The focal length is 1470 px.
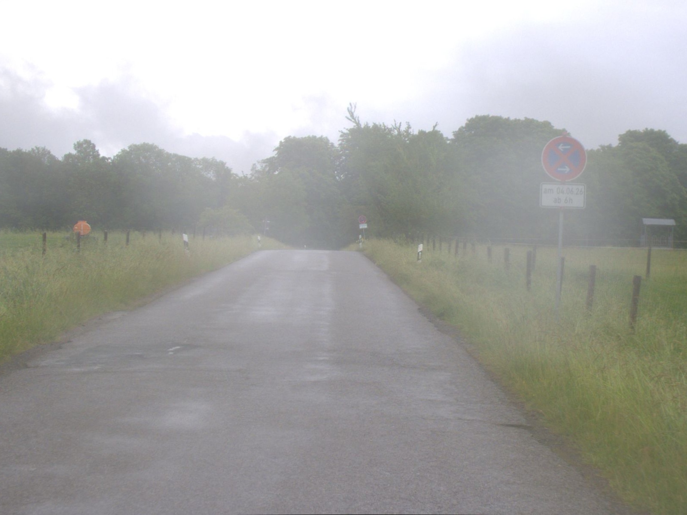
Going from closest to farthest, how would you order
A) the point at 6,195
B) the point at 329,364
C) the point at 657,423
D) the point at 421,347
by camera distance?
the point at 657,423 < the point at 329,364 < the point at 421,347 < the point at 6,195

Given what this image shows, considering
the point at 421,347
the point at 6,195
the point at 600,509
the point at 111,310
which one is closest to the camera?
the point at 600,509

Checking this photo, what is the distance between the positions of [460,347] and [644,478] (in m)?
9.10

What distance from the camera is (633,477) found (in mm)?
9602

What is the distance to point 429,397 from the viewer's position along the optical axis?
1350cm

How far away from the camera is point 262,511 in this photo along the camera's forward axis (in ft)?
26.3

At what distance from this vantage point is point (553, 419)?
12885 millimetres

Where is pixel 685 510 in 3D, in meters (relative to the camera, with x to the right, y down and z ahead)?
(1.95, 1.43, 8.34)

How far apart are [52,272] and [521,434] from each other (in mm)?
16091

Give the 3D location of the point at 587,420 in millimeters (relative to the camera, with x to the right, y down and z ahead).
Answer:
(2015, 1338, 12137)

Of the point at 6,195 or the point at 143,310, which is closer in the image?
the point at 6,195

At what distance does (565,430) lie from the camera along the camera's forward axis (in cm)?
1215

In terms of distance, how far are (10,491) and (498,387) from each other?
23.5 feet

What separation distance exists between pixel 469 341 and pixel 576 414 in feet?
24.7

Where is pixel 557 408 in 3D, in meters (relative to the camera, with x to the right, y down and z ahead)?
(1.94, 1.36, 13.31)

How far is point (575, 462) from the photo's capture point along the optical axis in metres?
10.5

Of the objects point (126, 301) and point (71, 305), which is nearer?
point (71, 305)

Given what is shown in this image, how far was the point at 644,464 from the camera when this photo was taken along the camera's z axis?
9799 millimetres

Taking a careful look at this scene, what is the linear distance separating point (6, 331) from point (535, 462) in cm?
827

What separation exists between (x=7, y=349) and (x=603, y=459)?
8082mm

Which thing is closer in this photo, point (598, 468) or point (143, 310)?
point (598, 468)

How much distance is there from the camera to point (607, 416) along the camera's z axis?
473 inches

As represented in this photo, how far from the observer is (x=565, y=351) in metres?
12.7
